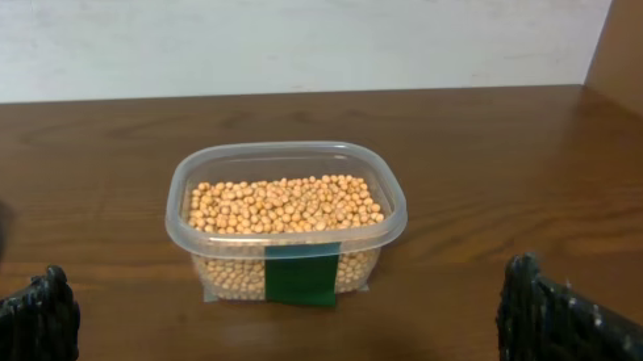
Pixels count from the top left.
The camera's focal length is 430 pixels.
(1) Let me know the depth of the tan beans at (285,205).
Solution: It's roughly 30.4 cm from the lens.
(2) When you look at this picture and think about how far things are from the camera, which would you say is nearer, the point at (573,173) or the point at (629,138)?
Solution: That would be the point at (573,173).
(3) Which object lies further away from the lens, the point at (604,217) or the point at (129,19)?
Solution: The point at (129,19) is further.
